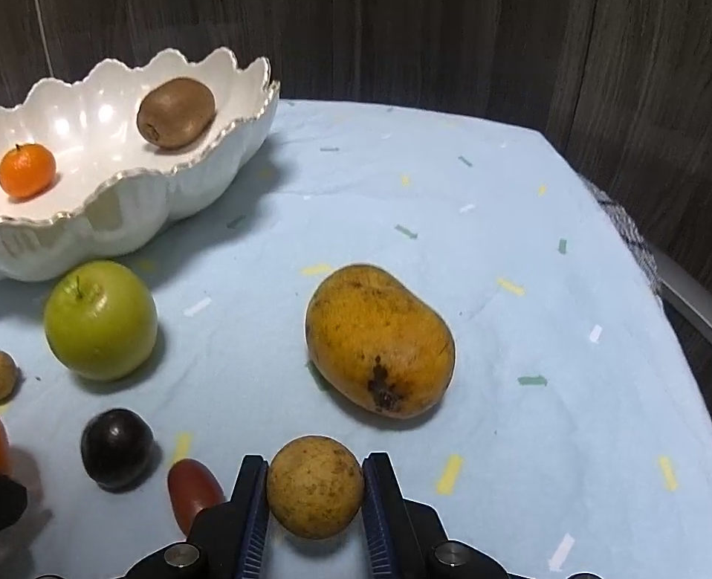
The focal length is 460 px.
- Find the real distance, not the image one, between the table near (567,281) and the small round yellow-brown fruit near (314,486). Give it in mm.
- About 185 mm
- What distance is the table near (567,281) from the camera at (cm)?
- About 22.9 cm
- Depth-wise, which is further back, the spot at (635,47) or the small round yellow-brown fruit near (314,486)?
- The spot at (635,47)
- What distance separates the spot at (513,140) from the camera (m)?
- About 0.371 m
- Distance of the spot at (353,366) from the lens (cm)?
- About 14.9 cm
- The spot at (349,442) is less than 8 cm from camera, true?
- No
